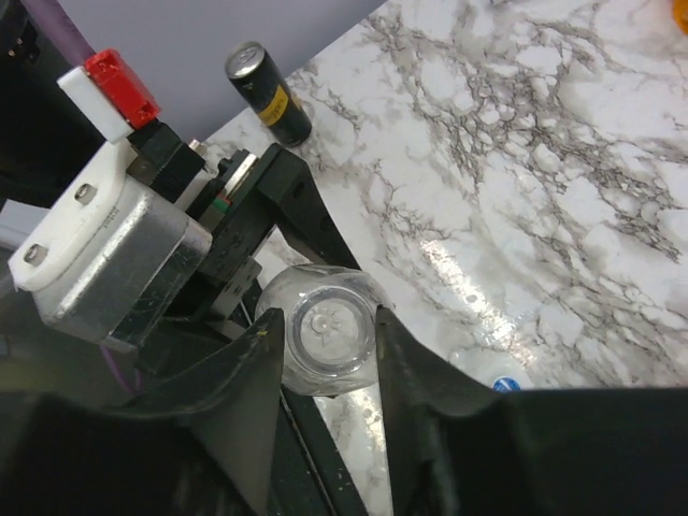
Does the point at [134, 39] lie farther from the camera than the point at [634, 139]? True or false? true
does the point at [384, 471] sit further than 19 cm away from the lens
True or false? true
how far away is the point at [120, 195] from the camera in this shot 10.9 cm
Order the point at [378, 249] and the point at [71, 282] by distance to the camera: which is closest? the point at [71, 282]
Distance of the point at [474, 396] from the lens? 7.2 cm
How far off is the point at [474, 396] from the point at [384, 471]? 39.1 cm
